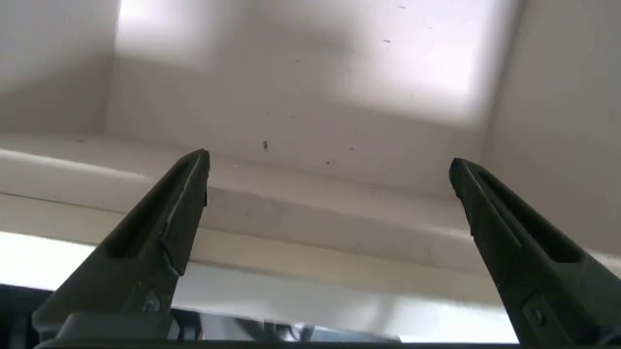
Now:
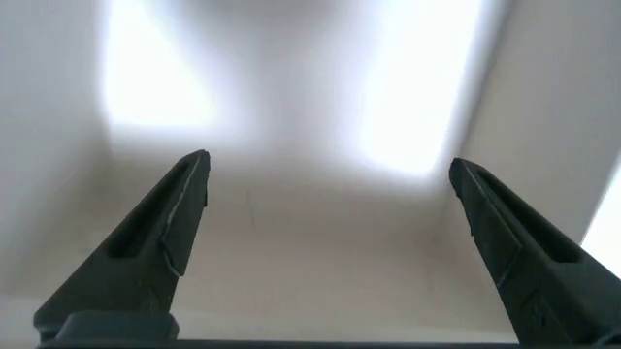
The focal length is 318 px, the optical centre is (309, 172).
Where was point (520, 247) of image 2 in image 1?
on the gripper
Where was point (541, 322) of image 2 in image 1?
on the gripper
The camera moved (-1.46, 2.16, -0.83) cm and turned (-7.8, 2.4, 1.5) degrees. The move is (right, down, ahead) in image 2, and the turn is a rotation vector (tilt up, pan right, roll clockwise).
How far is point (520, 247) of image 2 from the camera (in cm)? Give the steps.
Same point in image 1: it moves with the camera, so can't triangulate
Depth ≈ 8.5 cm
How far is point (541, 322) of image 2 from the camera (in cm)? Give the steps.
Same point in image 1: it moves with the camera, so can't triangulate
Depth ≈ 7.7 cm
